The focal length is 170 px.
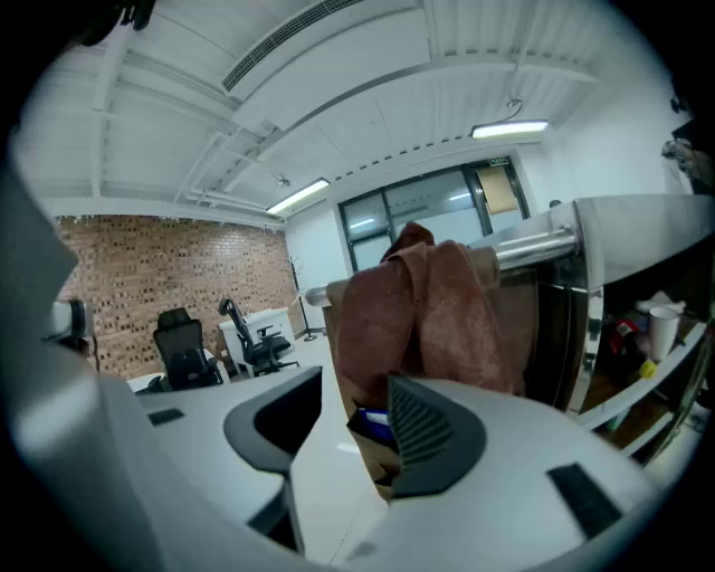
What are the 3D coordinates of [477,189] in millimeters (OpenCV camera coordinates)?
(2192, -1732, 2449)

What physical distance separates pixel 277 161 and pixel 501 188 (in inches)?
147.16

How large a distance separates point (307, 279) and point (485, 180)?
159.76 inches

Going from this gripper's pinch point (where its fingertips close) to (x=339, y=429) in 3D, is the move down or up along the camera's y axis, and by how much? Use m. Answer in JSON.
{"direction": "down", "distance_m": 1.155}

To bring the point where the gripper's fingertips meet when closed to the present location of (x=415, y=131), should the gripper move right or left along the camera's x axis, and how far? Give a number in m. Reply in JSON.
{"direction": "right", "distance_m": 0.861}

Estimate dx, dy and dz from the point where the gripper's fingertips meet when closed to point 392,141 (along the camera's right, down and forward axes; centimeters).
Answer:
(55.2, -224.5, 199.4)

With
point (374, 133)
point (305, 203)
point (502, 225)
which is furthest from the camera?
point (305, 203)

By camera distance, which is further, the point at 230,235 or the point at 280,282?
the point at 280,282

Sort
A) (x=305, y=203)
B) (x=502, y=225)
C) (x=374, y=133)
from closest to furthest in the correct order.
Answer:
(x=374, y=133)
(x=502, y=225)
(x=305, y=203)

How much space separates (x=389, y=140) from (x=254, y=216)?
2.785 metres

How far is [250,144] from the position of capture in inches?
60.69

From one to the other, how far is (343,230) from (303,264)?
1.146m

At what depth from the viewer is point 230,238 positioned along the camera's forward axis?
2.523 m

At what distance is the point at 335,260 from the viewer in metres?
3.324

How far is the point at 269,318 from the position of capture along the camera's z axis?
2490mm

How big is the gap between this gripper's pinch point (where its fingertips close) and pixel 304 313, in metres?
3.810

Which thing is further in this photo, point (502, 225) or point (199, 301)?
point (502, 225)

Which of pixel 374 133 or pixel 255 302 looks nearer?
pixel 374 133

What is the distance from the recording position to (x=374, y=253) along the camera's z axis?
3.277 meters

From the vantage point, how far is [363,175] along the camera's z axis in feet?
9.098

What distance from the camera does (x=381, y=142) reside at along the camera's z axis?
2101 mm

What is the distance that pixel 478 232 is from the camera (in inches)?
101.48

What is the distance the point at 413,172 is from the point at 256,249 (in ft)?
11.017

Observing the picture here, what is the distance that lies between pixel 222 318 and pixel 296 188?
8.621 feet

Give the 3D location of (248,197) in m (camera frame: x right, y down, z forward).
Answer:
(-1.985, -1.600, 2.582)

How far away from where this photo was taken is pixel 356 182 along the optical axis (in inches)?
112.30

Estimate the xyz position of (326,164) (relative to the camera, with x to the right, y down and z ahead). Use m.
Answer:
(-0.493, -1.954, 2.398)
